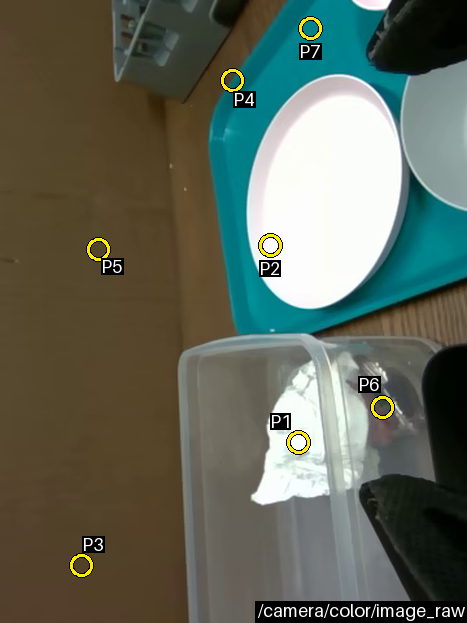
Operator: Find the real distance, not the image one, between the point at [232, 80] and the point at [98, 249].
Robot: 290 millimeters.
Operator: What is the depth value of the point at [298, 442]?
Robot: 296 millimeters.
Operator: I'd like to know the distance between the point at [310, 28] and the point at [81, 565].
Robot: 626 millimeters.
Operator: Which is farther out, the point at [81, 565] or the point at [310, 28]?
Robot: The point at [81, 565].
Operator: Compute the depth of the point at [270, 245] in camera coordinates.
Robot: 403 millimeters.
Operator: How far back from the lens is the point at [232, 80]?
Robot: 453 millimeters.
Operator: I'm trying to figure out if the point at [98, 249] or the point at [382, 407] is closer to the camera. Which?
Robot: The point at [382, 407].
